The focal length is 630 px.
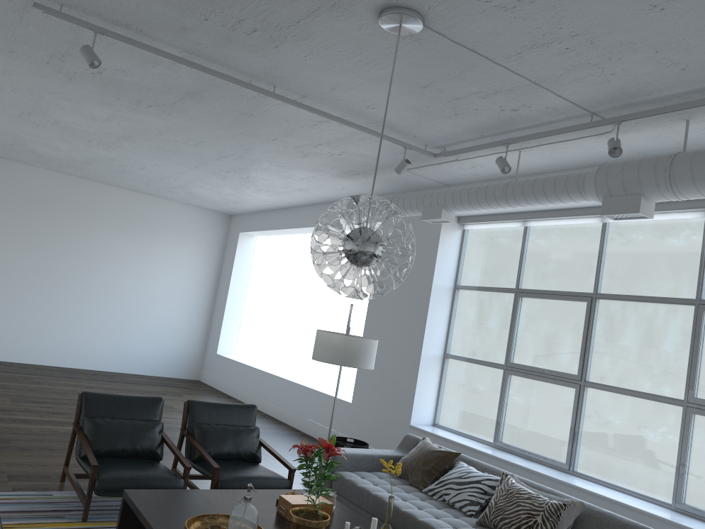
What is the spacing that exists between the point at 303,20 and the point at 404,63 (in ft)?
2.37

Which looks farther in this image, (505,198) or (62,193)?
(62,193)

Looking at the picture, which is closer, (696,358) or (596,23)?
(596,23)

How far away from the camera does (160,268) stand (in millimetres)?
11576

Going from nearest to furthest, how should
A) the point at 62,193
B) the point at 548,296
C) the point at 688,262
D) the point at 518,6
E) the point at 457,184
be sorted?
the point at 518,6 → the point at 548,296 → the point at 457,184 → the point at 62,193 → the point at 688,262

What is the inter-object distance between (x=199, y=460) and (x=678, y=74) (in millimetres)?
4293

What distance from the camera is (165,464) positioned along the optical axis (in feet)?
18.8

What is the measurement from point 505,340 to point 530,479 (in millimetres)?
10562

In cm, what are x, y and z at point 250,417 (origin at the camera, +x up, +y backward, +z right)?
(-134, -551, -89)

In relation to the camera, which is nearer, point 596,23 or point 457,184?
point 596,23

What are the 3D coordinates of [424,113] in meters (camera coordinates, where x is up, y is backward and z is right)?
(1.16, -4.83, 0.55)

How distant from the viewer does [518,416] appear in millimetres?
15699

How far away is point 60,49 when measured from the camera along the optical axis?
15.7 feet

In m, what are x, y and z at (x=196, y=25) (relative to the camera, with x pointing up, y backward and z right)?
(1.51, -3.95, -0.98)

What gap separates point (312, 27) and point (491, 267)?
13257mm

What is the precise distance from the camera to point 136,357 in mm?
11360

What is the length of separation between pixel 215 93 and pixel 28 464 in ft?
11.0

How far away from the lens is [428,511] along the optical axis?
13.8ft

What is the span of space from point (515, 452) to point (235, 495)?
122 inches

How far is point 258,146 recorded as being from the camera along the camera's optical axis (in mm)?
6659

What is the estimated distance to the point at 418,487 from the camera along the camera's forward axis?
4.79 metres

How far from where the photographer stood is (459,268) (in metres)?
7.05

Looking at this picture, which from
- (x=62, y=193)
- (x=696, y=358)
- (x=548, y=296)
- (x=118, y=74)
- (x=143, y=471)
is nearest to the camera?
(x=143, y=471)
